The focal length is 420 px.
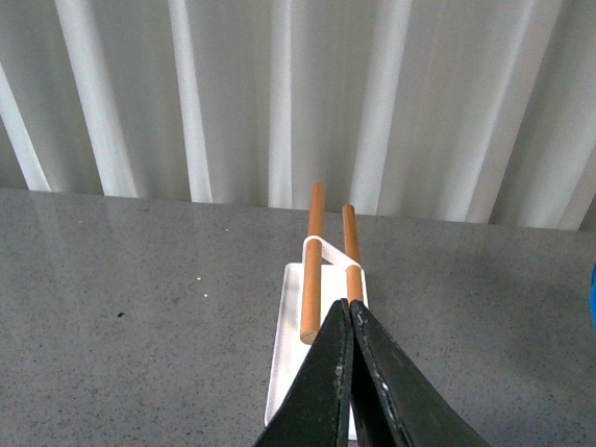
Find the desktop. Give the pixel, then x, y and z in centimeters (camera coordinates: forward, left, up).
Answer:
[117,326], at (47.5, 20.7, -11.8)

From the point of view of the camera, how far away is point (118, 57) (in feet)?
2.03

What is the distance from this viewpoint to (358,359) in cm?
8.0

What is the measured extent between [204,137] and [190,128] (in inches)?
1.08

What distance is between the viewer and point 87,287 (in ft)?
1.75

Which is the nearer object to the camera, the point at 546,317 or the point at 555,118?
the point at 546,317

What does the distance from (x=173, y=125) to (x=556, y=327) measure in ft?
2.07

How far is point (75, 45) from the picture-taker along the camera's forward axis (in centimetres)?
59.6

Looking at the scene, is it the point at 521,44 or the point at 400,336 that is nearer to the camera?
the point at 400,336

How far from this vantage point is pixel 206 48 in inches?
23.08

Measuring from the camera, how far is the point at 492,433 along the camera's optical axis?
379mm

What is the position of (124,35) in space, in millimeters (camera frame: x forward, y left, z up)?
(609, 253, 273)

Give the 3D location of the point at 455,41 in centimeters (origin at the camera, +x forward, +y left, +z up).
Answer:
(57.3, -21.9, 25.3)

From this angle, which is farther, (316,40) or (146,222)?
(146,222)

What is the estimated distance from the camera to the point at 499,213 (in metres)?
0.74

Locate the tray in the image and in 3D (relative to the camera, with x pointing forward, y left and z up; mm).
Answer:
(282, 358), at (441, 16, -145)

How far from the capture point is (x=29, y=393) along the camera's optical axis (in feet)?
1.30

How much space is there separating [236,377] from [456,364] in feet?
0.79

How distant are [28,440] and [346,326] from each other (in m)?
0.40
